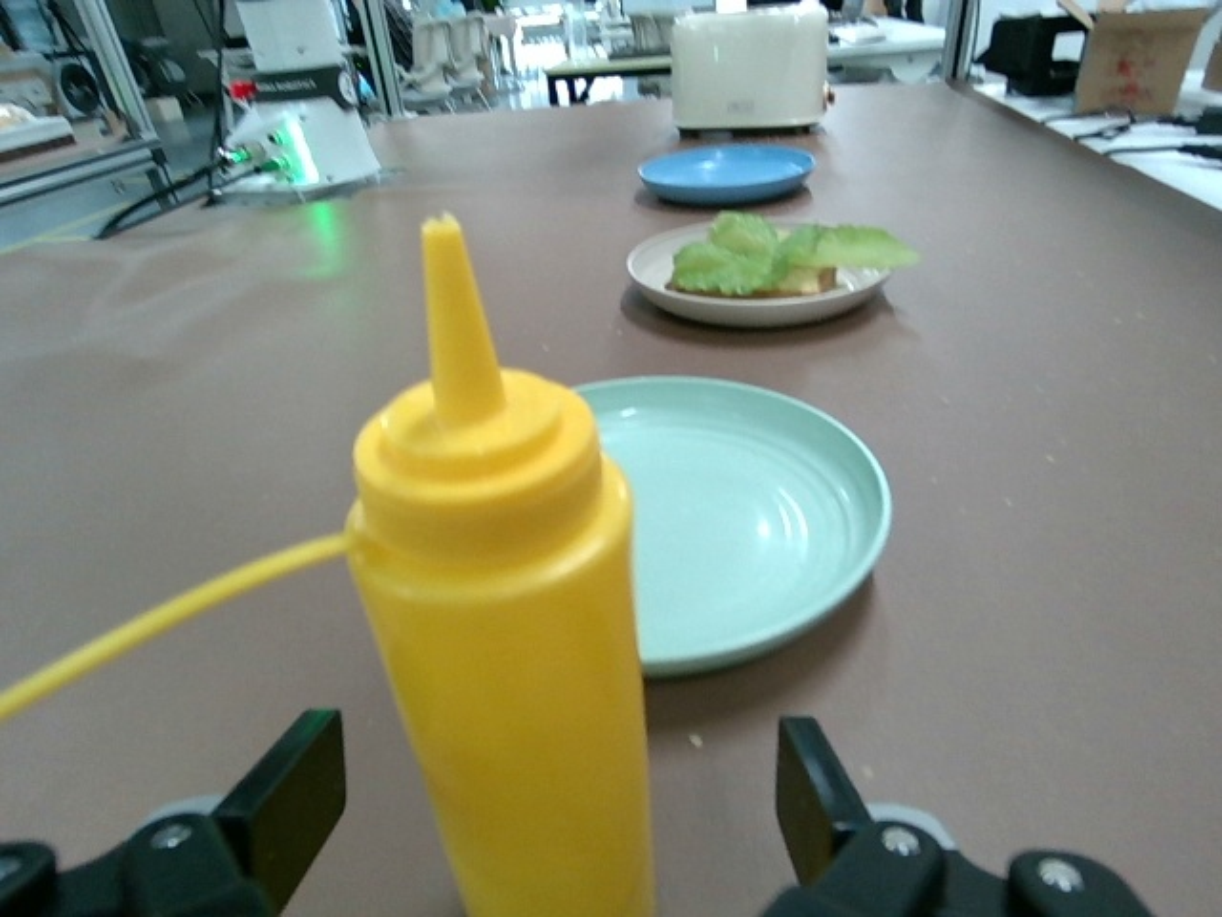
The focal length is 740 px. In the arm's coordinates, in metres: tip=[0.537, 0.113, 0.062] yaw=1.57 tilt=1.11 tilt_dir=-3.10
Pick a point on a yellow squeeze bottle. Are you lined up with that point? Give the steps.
Yellow squeeze bottle: pixel (506, 631)
Spot straight below the gripper: (567, 730)
Error right in the image ≈ 0.000 m
Error up in the image ≈ -0.029 m, after correcting for the viewing angle (in raw pixels, the point is above the landing spot)
Image right, in the arm's axes = (cos(yaw), sin(yaw)) = (cos(1.57), sin(1.57)) = (0.001, 1.000)
Image up, in the arm's axes = (-sin(yaw), cos(yaw)) = (-1.000, 0.001)
Move = error right · image right + error up · image up = 0.000 · (0.001, 1.000) + (-0.029) · (-1.000, 0.001) = (0.029, 0.000) m
Goal = tip + move = (0.537, 0.113) + (0.029, 0.000) = (0.566, 0.113) m
Length of the move = √(0.029² + 0.000²) = 0.029 m
Lined up (within 0.02 m)? 0.029 ≥ 0.02, so no
